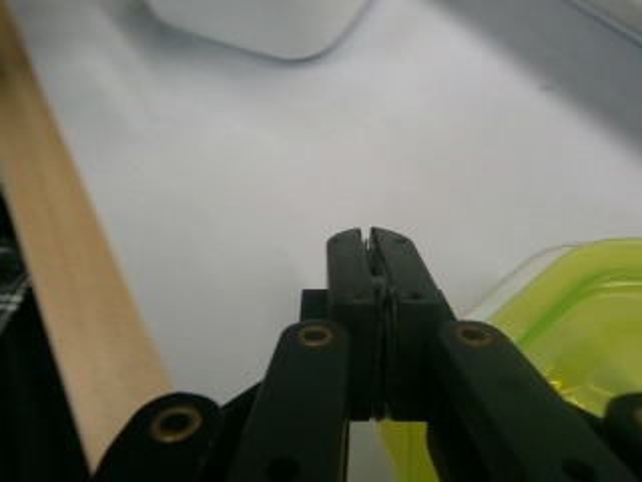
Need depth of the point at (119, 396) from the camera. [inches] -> approx. 6.4 in
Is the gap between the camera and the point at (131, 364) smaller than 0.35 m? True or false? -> true
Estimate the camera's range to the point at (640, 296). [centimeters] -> approx. 14.2 cm
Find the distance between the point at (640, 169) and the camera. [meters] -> approx. 0.166 m
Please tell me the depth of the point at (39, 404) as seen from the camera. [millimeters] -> approx. 193 mm
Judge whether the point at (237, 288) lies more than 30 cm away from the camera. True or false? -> false
